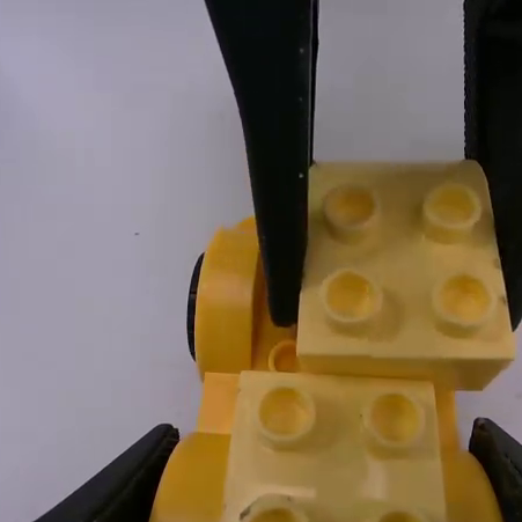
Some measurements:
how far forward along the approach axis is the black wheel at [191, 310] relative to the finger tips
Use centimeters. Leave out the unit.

0.8

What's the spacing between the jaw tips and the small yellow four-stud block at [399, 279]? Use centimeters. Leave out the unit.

4.5

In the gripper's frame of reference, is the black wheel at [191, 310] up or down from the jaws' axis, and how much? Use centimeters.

2.9 up

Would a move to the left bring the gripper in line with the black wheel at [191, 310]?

yep

